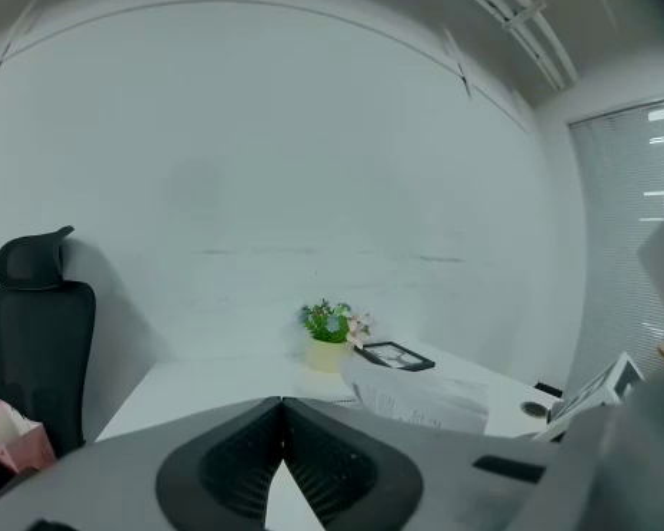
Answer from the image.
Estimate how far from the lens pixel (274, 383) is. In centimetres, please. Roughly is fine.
44 centimetres
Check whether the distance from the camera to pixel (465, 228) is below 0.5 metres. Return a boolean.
False
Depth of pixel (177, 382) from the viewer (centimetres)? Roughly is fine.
37 centimetres
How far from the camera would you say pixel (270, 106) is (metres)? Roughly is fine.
0.61 metres
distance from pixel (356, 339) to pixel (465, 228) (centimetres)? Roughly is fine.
77 centimetres
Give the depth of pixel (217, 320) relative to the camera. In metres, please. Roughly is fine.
0.53 metres
